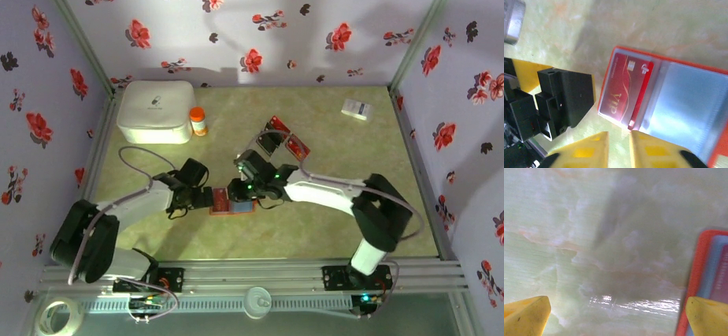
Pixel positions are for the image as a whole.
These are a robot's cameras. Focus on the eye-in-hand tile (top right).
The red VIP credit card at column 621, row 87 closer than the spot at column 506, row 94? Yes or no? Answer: No
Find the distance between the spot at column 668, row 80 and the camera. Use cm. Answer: 14 centimetres
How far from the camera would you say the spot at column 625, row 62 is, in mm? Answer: 169 millimetres
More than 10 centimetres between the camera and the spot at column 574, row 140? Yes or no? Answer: Yes
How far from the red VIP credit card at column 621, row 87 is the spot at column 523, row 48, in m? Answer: 0.28 metres
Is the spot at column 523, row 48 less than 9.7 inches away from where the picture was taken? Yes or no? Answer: No
